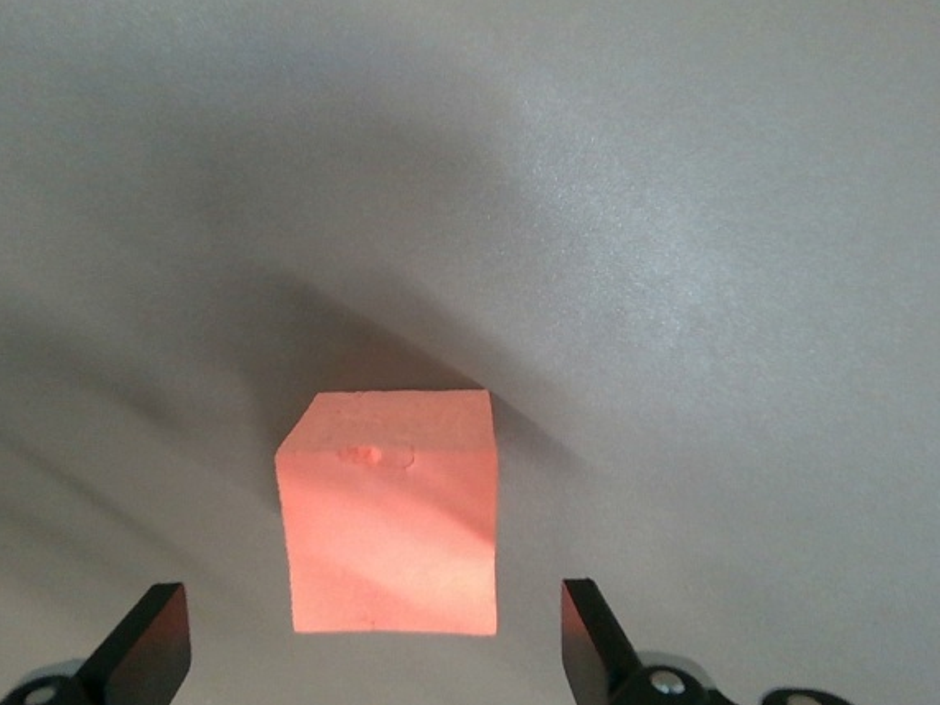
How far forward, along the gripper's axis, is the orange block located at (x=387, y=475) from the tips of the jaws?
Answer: 1.5 centimetres in the pointing direction.
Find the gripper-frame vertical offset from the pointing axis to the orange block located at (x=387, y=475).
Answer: Go 2.7 centimetres up.
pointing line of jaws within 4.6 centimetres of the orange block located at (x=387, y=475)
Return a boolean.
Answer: true
